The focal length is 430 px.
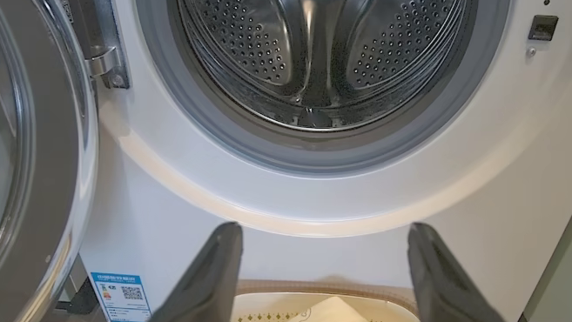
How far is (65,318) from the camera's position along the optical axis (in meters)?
0.72

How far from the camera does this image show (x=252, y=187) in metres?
0.50

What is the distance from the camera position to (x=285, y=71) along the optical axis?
1.412 feet

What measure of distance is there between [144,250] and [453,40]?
433mm

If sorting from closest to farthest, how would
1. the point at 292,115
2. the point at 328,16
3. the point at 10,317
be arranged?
the point at 10,317 → the point at 328,16 → the point at 292,115

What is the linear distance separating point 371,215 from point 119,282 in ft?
1.16

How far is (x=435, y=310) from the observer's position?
80 millimetres

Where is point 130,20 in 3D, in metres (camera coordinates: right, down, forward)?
(-0.141, -0.128, 0.408)

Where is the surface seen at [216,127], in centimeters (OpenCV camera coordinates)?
(-7.3, -3.5, 46.4)

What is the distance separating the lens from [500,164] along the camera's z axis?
1.421 feet

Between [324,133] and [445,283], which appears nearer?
[445,283]

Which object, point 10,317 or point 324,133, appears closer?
point 10,317

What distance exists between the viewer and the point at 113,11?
404 millimetres

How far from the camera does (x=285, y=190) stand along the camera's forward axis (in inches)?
19.64

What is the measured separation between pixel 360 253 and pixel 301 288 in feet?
0.31

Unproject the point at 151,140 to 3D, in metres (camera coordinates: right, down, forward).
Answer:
(-0.144, -0.021, 0.480)

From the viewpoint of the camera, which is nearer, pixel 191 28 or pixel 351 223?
pixel 191 28

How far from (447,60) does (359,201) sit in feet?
0.61

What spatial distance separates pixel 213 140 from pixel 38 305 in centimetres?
24.0

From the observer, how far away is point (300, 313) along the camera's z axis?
0.56 m

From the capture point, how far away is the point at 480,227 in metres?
0.48

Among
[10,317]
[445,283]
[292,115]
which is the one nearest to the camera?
[445,283]

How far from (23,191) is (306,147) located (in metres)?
0.26
